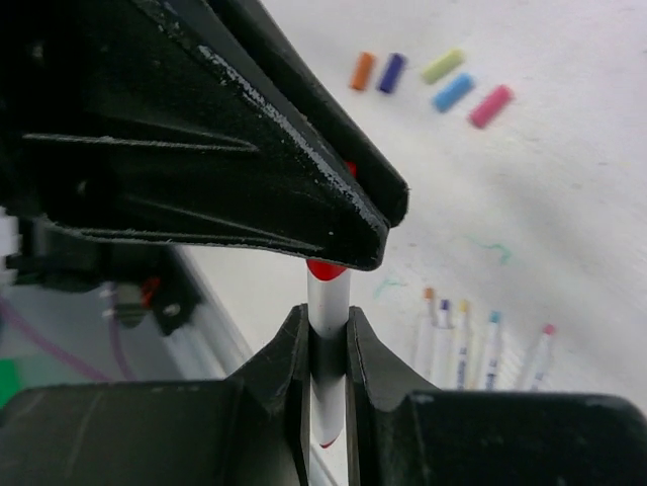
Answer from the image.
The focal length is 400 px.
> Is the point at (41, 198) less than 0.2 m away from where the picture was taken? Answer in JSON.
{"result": true}
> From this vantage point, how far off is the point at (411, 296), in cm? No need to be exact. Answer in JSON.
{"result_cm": 31}
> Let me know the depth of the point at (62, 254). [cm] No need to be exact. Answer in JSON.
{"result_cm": 36}
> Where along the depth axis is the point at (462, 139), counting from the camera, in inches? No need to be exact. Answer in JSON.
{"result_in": 12}
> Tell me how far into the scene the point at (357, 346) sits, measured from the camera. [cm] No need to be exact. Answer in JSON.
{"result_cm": 10}
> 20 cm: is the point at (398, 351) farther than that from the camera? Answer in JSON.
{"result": true}
